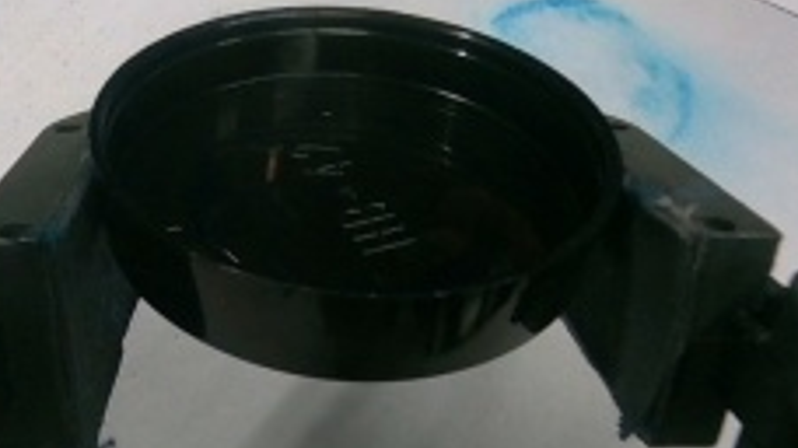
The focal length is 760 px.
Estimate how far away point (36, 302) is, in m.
0.075
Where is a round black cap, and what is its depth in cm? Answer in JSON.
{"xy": [351, 187], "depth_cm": 10.0}
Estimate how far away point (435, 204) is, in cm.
9.9
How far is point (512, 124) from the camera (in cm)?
10.3
